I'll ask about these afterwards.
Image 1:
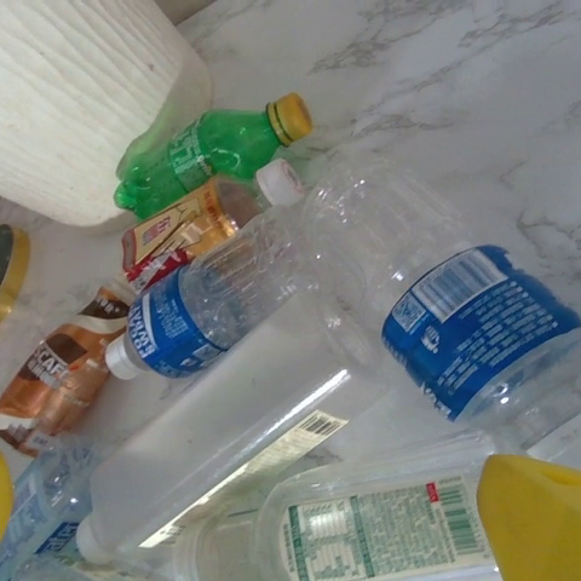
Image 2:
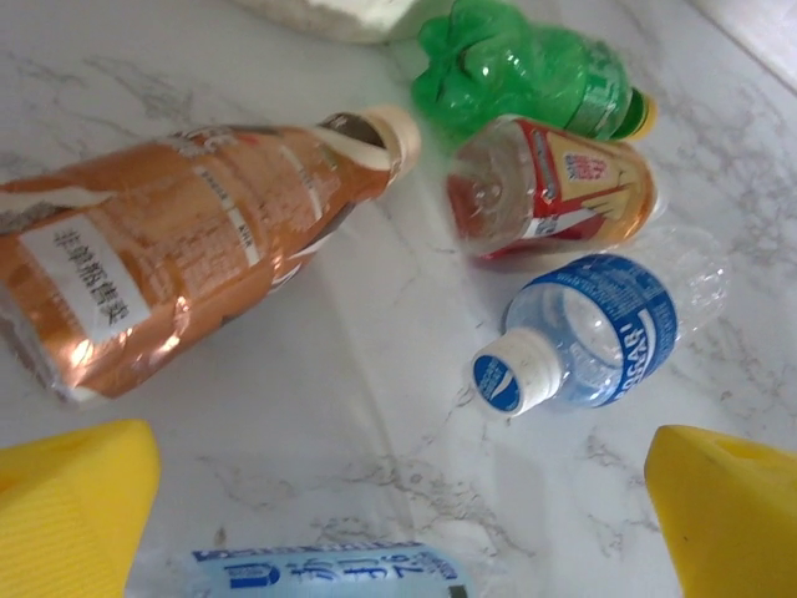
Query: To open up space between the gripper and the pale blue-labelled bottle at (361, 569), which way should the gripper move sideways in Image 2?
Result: Right
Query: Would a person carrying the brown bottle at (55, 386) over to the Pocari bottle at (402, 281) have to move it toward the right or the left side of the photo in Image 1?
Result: Right
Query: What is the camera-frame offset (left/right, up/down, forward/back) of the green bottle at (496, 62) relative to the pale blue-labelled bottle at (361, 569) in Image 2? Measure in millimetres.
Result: Right 54 millimetres, up 179 millimetres, forward 79 millimetres
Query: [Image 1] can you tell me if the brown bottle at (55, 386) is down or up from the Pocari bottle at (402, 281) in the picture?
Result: Down
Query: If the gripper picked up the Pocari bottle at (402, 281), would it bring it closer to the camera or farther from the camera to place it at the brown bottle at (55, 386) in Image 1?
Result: Farther
